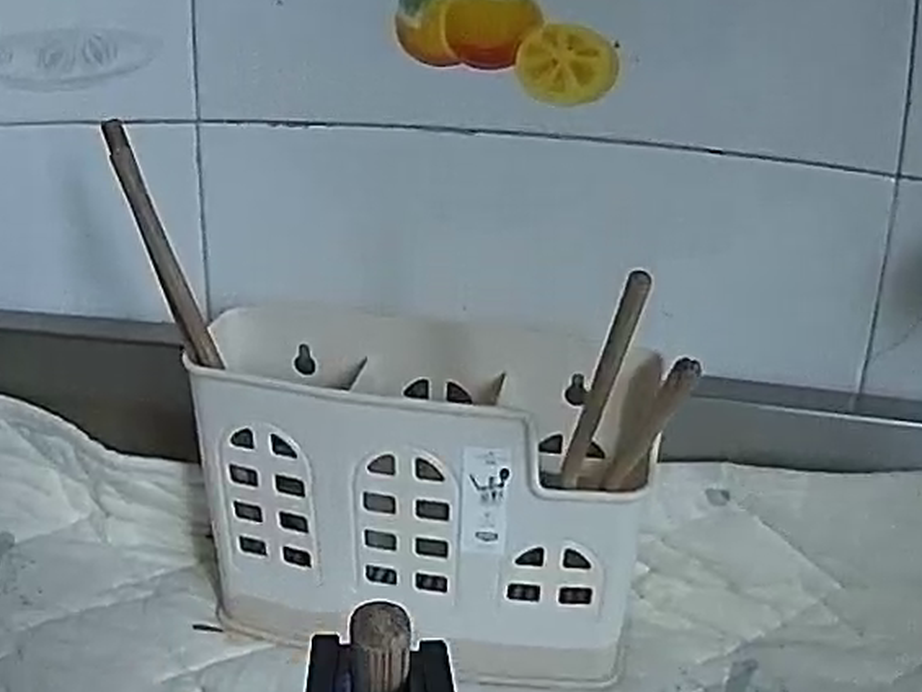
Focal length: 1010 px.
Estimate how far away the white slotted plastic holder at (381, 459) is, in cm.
42.8
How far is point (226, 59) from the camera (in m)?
0.453
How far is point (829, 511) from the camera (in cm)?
43.5
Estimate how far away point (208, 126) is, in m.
0.470
